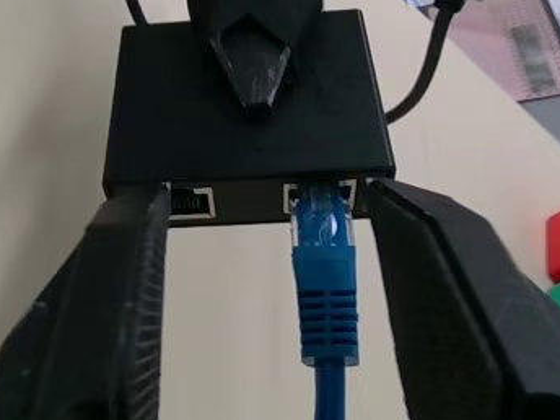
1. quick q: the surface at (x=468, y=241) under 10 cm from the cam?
yes
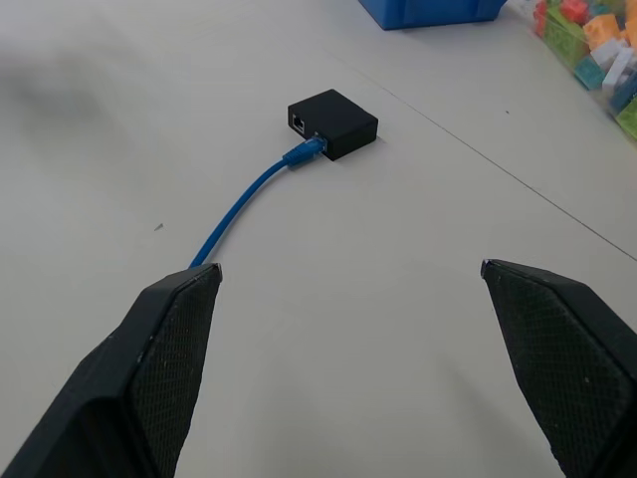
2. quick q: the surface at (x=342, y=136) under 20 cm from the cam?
no
